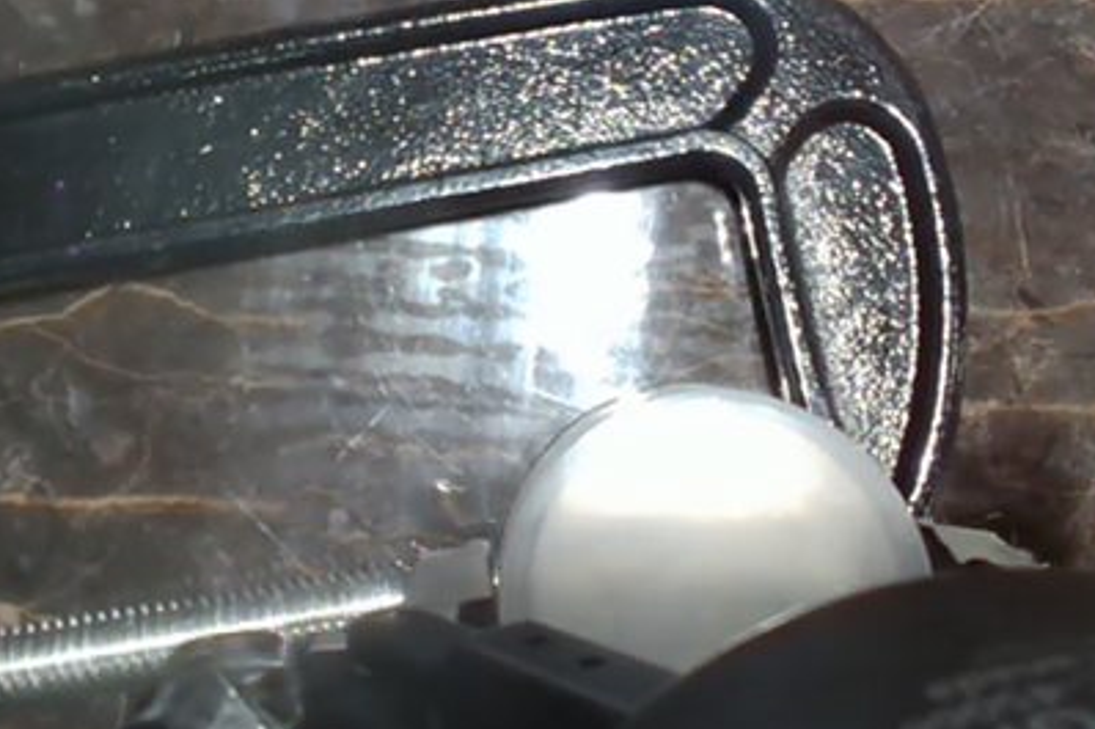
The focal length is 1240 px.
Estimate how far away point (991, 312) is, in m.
0.272
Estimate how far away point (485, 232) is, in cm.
27.8
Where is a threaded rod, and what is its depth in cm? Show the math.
Position in the image: (89, 653)
Edge pixels: (72, 618), (85, 694)
Apparent size = sqrt((85 - 72)^2 + (694 - 618)^2) = 77 px
Physical size: about 1.5 cm
Depth = focal length * physical size / apparent size = 1240 * 1.5 / 77 = 24.2 cm
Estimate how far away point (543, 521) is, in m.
0.195
